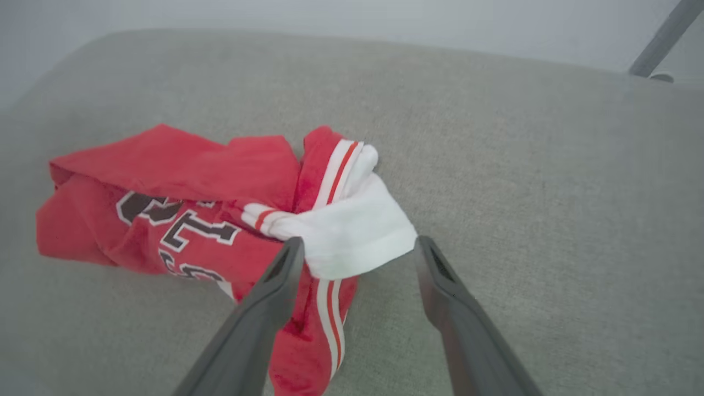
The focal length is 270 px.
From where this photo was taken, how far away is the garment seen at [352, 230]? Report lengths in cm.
17.2
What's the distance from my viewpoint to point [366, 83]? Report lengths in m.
0.314
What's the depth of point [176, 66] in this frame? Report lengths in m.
0.389
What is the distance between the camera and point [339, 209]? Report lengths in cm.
17.4
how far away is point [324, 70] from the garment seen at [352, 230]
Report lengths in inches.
9.6
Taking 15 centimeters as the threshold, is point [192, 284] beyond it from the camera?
Yes
